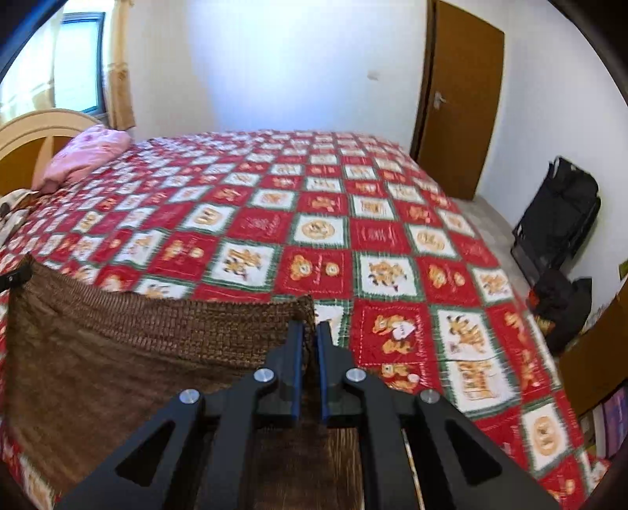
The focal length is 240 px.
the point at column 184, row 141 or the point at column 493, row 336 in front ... The point at column 493, row 336
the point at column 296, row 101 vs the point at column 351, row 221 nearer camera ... The point at column 351, row 221
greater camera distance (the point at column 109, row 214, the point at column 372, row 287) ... The point at column 109, row 214
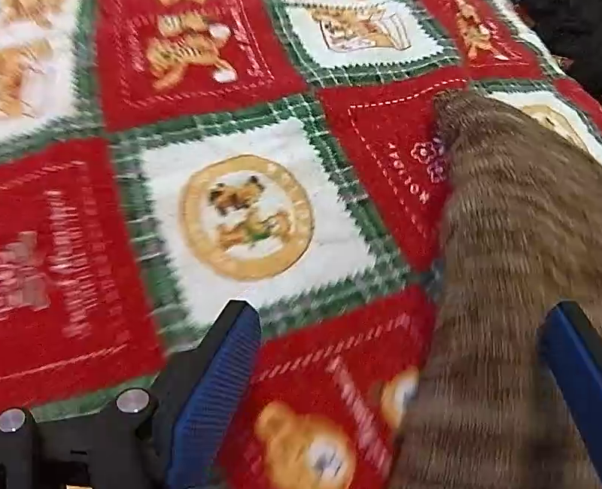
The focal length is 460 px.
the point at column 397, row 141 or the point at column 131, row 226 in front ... The point at column 131, row 226
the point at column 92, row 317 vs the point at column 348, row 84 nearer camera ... The point at column 92, row 317
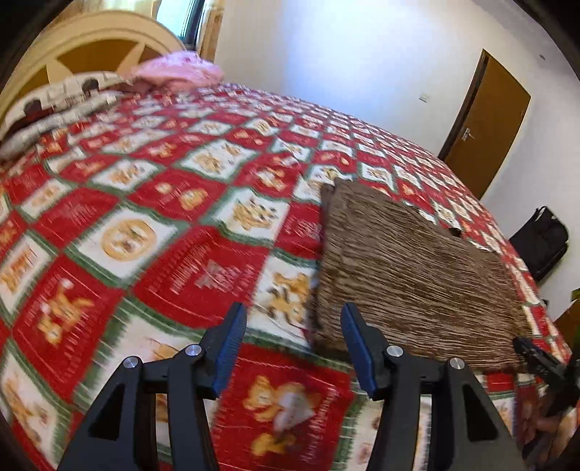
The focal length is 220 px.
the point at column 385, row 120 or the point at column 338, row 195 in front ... The point at column 338, row 195
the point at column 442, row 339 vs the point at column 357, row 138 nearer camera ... The point at column 442, row 339
